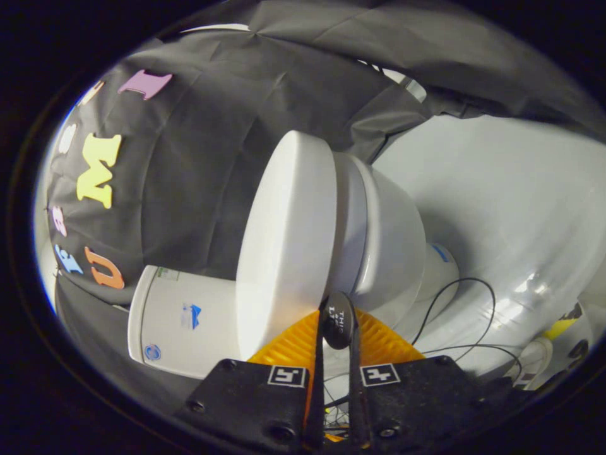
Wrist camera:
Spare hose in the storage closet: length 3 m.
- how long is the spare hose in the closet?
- The spare hose is 3 m long.
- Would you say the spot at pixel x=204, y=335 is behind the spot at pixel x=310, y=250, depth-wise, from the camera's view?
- Yes.
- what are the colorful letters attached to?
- They're on the dark, creased sheet in the background.
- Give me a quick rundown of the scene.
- A wide-angle gripper view shows a white toilet-shaped object, turned sideways in the frame, in front of a dark sheet with colored letters on it. A pale glossy surface fills the right side, with a thin black cable near the bottom. The gripper's jaws are at the bottom, with a small dark rounded item with white lettering at their tips.
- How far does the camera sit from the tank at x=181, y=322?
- 0.382 metres.
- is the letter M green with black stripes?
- No, the M is plain pale yellow with no stripes.
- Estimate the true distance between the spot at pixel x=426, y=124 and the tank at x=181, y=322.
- 1.065 metres.
